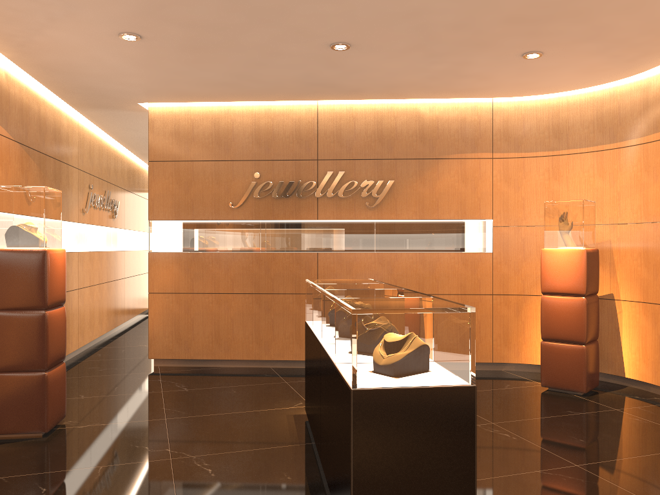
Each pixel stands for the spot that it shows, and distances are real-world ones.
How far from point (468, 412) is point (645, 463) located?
2120mm

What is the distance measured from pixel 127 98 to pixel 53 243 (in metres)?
2.79

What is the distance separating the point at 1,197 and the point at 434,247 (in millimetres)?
4629

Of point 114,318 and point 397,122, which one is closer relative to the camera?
point 397,122

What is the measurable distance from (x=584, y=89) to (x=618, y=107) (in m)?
0.48

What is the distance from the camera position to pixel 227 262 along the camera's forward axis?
7.16 meters

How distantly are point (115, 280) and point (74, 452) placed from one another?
20.3ft

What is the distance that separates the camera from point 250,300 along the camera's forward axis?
715cm

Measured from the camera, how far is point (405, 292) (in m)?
3.65

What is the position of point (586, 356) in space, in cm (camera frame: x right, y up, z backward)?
(259, -110, -577)

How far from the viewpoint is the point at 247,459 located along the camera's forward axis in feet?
13.3

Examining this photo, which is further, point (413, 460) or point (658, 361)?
point (658, 361)

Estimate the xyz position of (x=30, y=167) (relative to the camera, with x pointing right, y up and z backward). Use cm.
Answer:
(-327, 87, -625)

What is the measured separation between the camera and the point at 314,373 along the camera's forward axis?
4271mm

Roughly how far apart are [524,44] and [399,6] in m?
1.45

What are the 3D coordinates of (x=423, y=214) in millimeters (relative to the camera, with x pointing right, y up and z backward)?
(1152, 408, -7023)

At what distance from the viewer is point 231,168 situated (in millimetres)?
7159

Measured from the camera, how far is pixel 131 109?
7476 millimetres

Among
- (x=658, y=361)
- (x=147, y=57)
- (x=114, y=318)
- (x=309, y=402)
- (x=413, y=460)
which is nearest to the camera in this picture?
(x=413, y=460)

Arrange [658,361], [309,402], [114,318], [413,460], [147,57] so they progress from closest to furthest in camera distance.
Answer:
[413,460], [309,402], [147,57], [658,361], [114,318]

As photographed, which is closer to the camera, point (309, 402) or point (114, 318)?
point (309, 402)

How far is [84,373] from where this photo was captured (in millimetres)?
6847

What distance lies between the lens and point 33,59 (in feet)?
18.0
